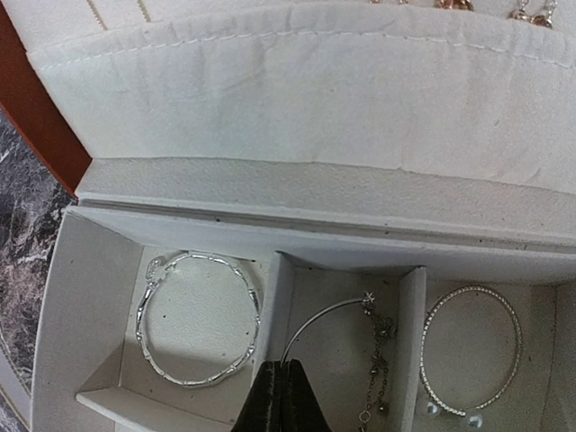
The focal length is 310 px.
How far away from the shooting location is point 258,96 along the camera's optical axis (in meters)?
0.074

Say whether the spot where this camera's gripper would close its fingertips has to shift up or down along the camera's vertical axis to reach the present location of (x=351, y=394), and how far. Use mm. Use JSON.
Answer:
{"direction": "down", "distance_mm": 25}

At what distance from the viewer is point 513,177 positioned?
74 mm

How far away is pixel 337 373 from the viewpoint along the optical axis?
122mm

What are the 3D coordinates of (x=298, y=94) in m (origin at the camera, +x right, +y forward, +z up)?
(0.005, 0.071, 0.030)

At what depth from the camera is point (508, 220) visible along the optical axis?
0.246 ft

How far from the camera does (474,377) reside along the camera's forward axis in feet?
0.346

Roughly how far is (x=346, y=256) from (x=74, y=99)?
109 mm

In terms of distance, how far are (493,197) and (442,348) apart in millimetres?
73

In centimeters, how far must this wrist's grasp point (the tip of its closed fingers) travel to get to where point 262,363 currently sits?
0.7

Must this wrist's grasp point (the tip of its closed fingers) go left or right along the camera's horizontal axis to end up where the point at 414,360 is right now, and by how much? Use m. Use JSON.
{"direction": "right", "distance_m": 0.045}

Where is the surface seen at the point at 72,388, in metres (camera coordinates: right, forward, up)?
(-0.092, 0.100, -0.076)

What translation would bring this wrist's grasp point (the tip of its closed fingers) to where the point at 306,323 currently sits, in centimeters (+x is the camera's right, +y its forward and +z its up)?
(1.1, 3.6, 0.5)

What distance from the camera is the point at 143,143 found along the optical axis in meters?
0.098

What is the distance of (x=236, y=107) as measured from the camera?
0.256 ft

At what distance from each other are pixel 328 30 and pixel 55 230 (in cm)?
21.6

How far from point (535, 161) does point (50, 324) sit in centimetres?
17.6

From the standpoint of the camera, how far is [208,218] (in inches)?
3.68

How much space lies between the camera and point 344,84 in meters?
0.066

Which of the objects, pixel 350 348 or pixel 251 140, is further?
pixel 350 348

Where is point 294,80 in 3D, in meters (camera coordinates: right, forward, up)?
(0.004, 0.069, 0.032)

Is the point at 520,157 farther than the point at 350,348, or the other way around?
the point at 350,348

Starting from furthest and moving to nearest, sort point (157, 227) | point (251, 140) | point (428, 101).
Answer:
1. point (157, 227)
2. point (251, 140)
3. point (428, 101)

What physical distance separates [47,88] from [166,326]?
0.118m

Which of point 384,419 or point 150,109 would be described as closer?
point 150,109

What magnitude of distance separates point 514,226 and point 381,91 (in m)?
0.057

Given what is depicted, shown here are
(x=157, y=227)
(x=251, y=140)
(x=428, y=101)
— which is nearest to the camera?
(x=428, y=101)
